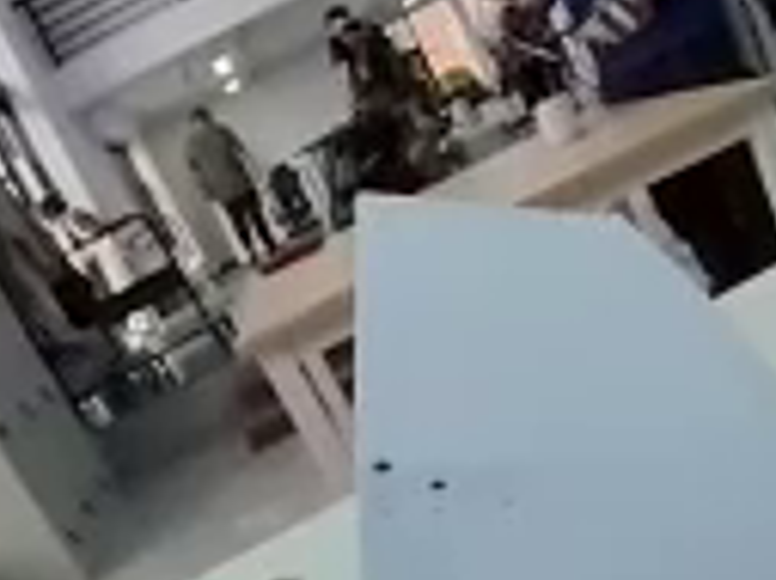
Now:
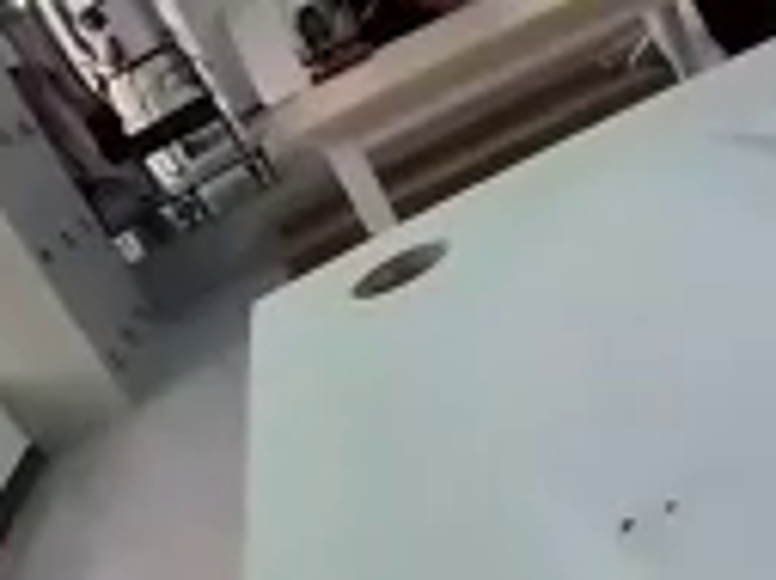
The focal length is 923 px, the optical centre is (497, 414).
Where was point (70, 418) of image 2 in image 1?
out of view
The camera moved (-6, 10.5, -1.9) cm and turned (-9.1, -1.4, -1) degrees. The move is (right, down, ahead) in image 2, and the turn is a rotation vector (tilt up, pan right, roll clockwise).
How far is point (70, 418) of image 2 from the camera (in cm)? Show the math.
In image 1: out of view, so can't triangulate
Depth by eye ≈ 319.9 cm
